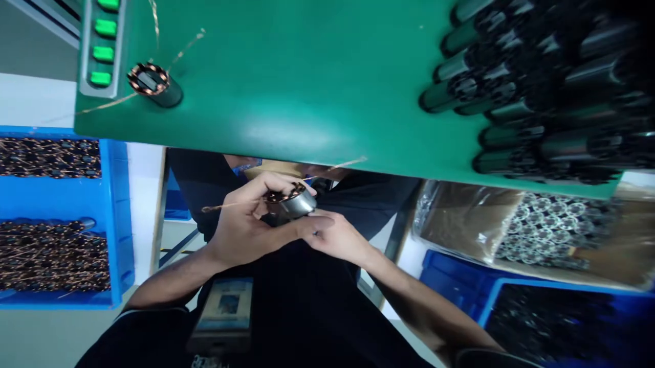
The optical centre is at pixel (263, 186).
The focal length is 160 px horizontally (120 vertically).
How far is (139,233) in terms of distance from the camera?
0.479 metres

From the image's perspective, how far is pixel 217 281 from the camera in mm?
271

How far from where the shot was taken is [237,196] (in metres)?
0.153

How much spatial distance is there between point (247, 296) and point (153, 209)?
388 millimetres

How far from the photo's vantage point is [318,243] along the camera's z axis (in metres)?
0.271

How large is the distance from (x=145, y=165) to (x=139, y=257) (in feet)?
1.193

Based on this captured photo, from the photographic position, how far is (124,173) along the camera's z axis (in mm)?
423

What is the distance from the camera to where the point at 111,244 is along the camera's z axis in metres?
0.397

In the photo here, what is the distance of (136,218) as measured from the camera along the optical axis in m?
0.477

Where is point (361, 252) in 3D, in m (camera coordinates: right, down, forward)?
(0.153, 0.137, 0.255)

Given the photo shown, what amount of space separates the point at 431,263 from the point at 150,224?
85.8 cm

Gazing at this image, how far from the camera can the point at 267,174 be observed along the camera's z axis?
0.153 m

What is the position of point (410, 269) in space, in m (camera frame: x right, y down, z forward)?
(0.464, 0.347, 0.514)

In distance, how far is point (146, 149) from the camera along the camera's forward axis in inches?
17.42

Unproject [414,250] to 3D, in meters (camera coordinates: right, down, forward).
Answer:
(0.471, 0.266, 0.509)
